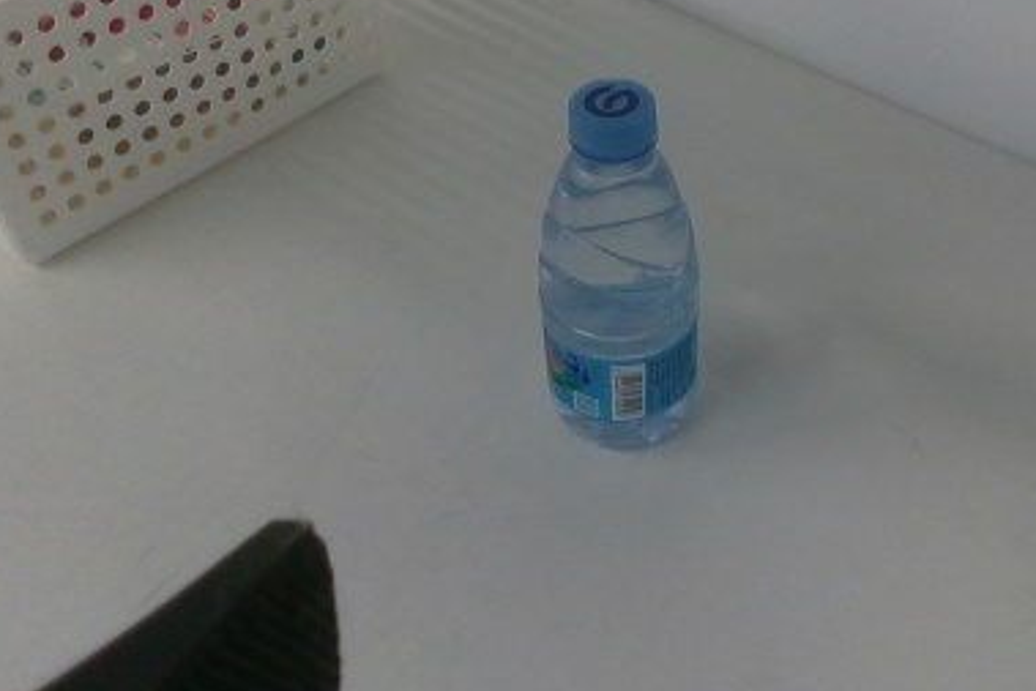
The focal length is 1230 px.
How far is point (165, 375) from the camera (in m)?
0.557
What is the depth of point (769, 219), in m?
0.634
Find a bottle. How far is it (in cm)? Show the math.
Pixel: (616, 230)
Edges: (539, 263), (695, 263)
Apparent span = 695 − 539 = 156 px
True span ≈ 5.8 cm
Depth = focal length × true span ÷ apparent span = 1230 × 5.8 ÷ 156 = 45.7 cm
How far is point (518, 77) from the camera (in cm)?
72.3
